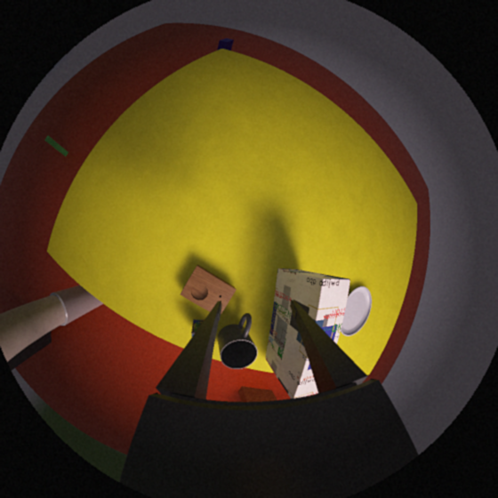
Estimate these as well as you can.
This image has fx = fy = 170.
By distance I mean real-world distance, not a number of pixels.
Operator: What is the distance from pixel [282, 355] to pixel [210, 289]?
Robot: 7.5 in
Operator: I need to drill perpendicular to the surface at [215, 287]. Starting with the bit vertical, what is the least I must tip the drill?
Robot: 0°
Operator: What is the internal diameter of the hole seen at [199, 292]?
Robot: 1.2 in
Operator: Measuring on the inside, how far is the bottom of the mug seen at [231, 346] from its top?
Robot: 2.7 in
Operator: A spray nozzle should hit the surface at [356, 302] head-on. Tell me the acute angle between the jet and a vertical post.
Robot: 0°
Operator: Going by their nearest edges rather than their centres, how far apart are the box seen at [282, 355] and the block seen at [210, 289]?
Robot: 3.6 in
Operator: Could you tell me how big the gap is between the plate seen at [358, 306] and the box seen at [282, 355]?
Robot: 5.7 in
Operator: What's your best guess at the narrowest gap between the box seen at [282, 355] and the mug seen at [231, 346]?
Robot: 1.9 in
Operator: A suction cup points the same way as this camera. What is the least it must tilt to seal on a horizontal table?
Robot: 14°
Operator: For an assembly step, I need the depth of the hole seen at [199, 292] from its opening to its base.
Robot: 0.3 in
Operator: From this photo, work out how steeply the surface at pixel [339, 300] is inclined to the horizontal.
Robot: 0°
